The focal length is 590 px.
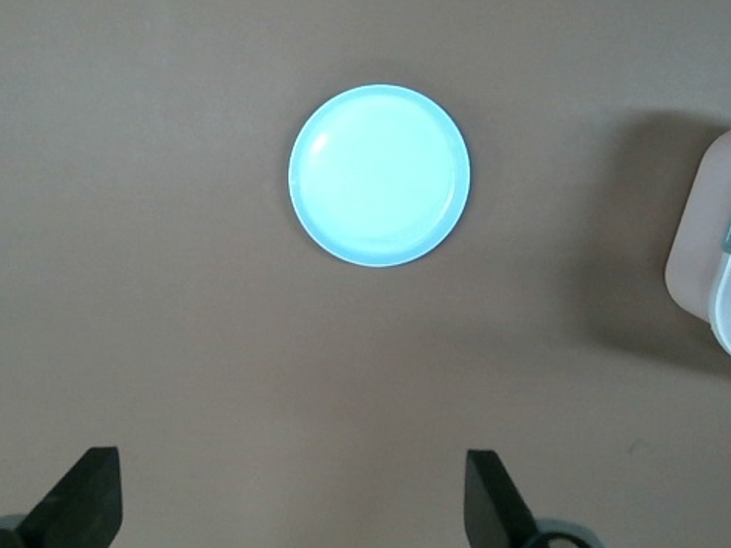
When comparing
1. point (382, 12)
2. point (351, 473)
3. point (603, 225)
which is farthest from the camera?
point (351, 473)

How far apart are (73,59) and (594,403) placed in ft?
2.223

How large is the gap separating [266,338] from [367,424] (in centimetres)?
15.1

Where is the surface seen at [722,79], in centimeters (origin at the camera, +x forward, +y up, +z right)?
(60.5, 19.7, 36.0)

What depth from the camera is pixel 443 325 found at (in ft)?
2.127

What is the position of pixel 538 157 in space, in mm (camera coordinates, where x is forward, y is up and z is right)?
(618, 121, 179)

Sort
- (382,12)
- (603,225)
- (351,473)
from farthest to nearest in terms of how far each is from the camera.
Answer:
(351,473)
(603,225)
(382,12)

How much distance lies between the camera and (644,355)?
654 mm

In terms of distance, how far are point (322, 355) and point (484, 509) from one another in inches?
20.68

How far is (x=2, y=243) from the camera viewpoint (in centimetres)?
62.9

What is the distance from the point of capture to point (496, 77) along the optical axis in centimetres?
60.4

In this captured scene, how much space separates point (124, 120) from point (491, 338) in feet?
1.516

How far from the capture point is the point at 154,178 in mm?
619

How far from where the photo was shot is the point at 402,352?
653 mm

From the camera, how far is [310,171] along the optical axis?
0.608 meters

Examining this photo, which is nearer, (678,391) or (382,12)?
(382,12)

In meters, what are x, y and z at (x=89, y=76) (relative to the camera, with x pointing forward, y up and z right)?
(0.599, 0.211, -0.294)

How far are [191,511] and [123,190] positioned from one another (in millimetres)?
382

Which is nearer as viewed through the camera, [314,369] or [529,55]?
[529,55]

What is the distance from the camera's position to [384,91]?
59.1 cm

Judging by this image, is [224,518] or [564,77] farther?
[224,518]

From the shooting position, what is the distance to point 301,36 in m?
0.595

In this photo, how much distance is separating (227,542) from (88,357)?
27.5 centimetres
